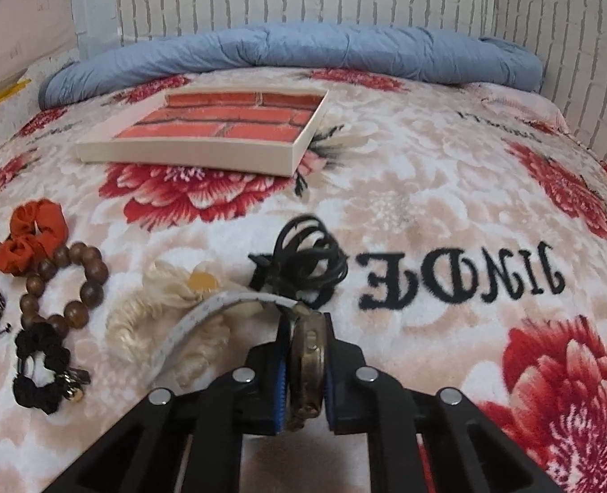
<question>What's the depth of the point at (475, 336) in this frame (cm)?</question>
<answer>14.0 centimetres</answer>
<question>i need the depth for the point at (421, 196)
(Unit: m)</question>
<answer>0.243 metres</answer>
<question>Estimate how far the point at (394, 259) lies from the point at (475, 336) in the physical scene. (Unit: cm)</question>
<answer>8.0 centimetres</answer>
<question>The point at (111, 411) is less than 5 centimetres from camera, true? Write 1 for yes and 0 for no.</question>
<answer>0</answer>
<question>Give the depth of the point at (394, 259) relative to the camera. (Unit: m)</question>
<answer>0.190 metres</answer>
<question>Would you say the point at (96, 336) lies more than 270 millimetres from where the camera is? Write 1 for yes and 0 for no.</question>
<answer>0</answer>
